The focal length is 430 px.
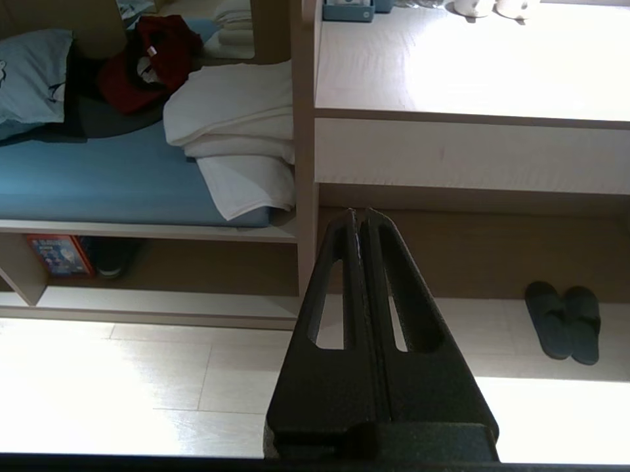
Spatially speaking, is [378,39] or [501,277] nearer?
[378,39]

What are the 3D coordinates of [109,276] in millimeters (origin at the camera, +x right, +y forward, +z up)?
(-607, 1273, -121)

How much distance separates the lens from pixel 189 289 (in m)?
1.29

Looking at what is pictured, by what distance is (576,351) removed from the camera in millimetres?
1216

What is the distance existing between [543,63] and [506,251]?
0.80 metres

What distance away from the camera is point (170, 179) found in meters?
0.95

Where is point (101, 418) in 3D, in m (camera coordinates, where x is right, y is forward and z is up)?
(-0.557, 1.116, -0.478)

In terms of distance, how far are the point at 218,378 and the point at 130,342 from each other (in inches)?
11.52

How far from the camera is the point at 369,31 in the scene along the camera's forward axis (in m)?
0.91

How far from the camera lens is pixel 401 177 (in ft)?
2.63

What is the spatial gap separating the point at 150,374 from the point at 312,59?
0.96 meters

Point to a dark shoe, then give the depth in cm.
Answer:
(114, 257), 128.6 cm

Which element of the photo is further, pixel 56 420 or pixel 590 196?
pixel 590 196

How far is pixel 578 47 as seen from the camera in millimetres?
865

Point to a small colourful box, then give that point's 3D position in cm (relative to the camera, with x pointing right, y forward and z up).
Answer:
[60,254], at (-72.4, 122.7, -5.3)

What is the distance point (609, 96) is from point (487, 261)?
787mm

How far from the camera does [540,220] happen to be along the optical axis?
1.56m

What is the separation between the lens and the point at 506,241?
150.4 cm

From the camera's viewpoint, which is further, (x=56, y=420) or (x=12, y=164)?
(x=56, y=420)
